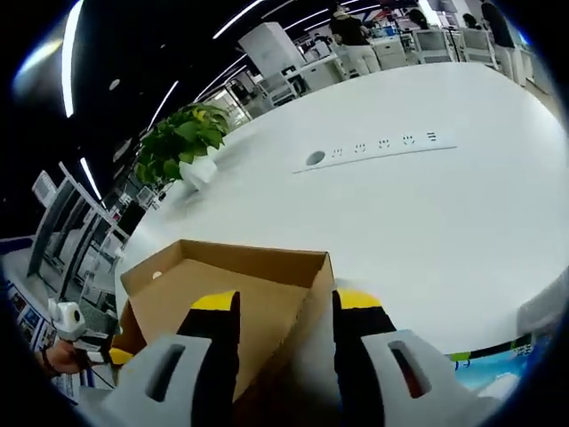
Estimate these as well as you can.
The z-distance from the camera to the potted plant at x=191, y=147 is 0.50 m.
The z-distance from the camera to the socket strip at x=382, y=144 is 0.27 m.
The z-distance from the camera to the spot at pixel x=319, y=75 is 2.23 m.
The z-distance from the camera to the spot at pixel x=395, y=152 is 0.24 m.
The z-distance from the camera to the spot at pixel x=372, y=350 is 0.05 m.
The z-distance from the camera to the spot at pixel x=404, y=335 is 0.05 m.
